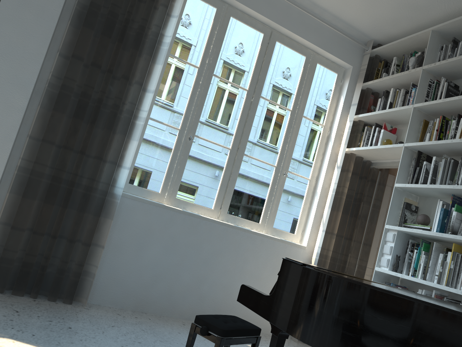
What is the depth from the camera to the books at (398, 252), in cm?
341.3
